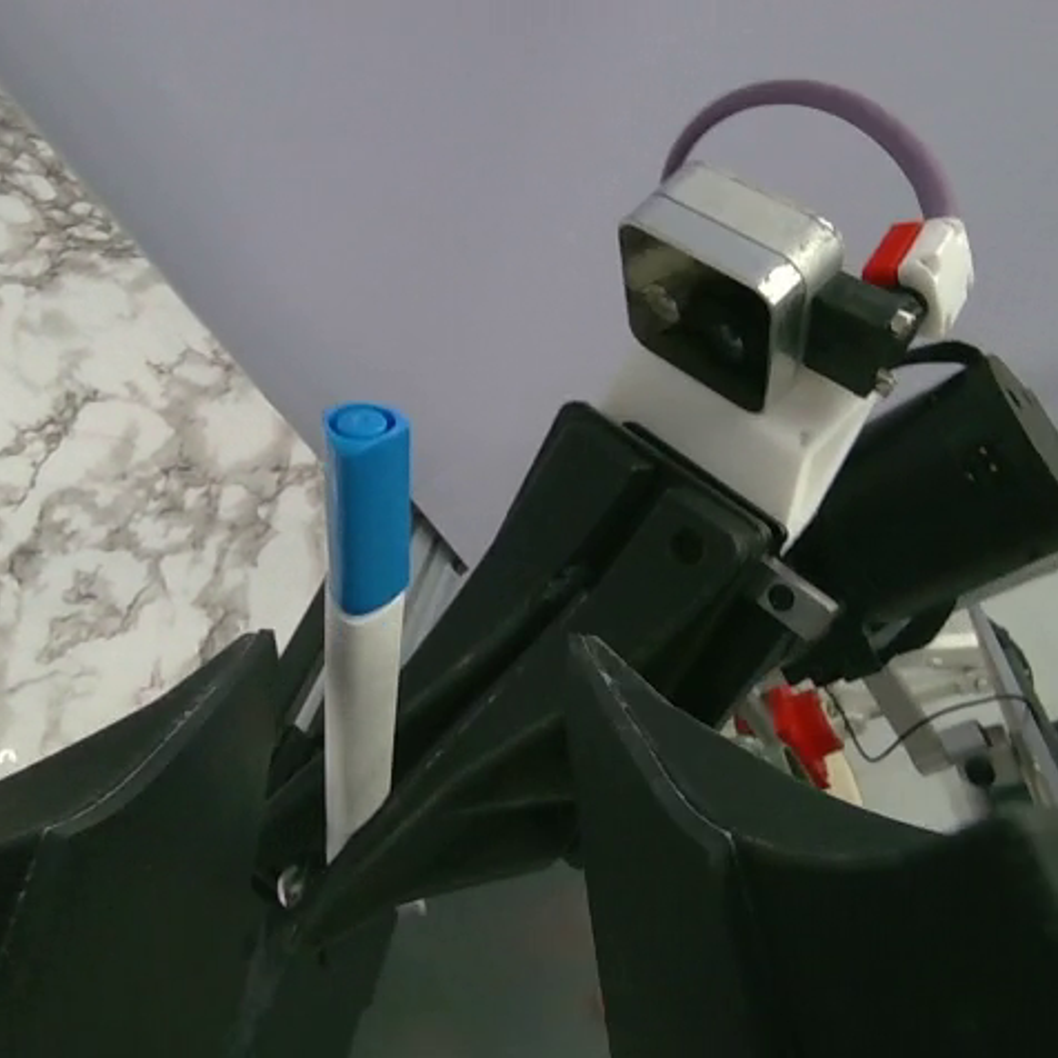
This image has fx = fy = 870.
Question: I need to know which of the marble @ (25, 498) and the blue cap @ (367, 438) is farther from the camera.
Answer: marble

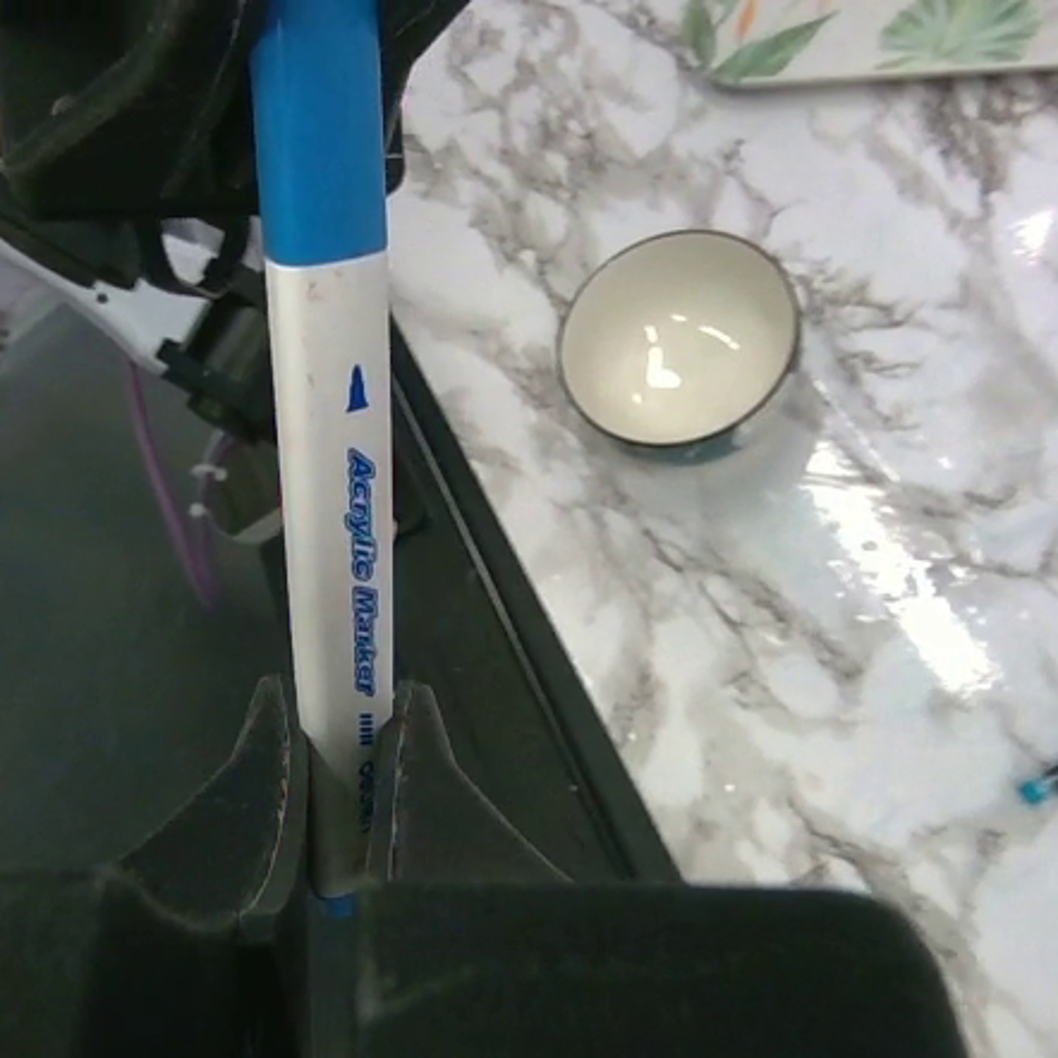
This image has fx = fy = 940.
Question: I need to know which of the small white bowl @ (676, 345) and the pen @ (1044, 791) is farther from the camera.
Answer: small white bowl

